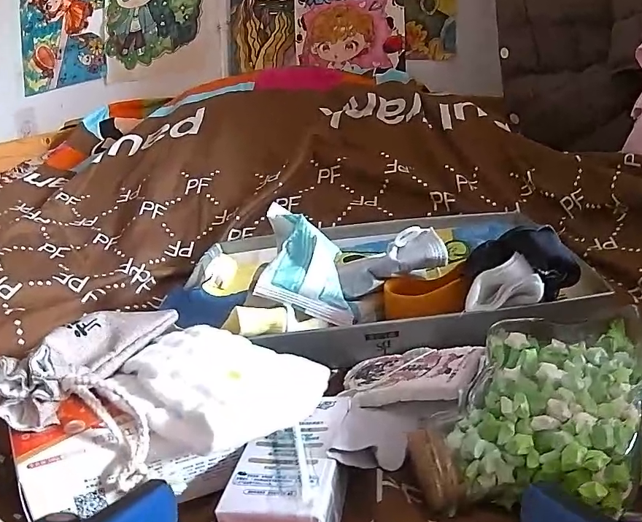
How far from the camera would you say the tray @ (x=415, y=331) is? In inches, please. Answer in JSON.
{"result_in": 14.7}
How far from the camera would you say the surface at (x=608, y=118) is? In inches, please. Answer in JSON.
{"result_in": 29.2}
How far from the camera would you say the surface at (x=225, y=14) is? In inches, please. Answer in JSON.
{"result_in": 47.1}
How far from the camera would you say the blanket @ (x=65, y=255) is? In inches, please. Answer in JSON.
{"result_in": 22.4}
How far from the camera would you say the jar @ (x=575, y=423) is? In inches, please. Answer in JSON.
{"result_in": 9.5}
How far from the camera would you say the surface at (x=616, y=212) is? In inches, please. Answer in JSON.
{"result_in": 21.4}
